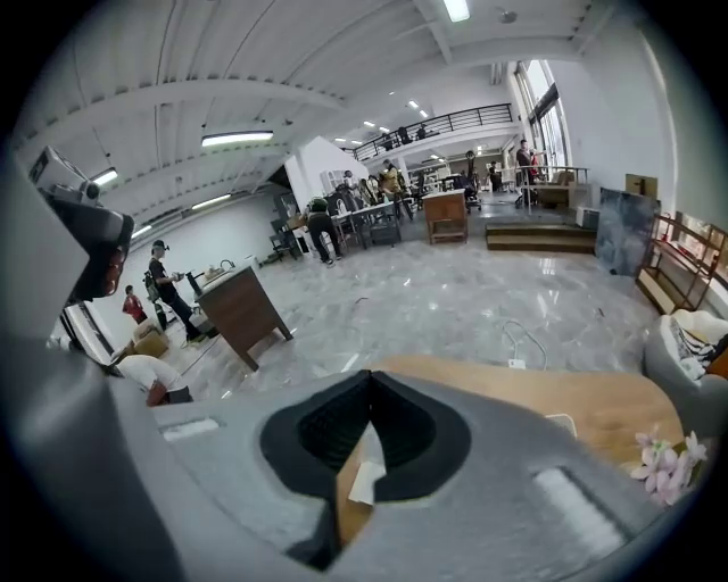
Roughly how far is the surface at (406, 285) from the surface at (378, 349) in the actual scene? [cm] 86.3 cm
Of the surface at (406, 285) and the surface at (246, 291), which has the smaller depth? the surface at (246, 291)
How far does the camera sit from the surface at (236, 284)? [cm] 110.4 cm
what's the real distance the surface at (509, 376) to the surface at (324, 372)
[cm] 107.9 cm
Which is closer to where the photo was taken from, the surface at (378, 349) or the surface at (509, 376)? the surface at (509, 376)
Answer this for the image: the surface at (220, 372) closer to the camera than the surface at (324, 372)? no
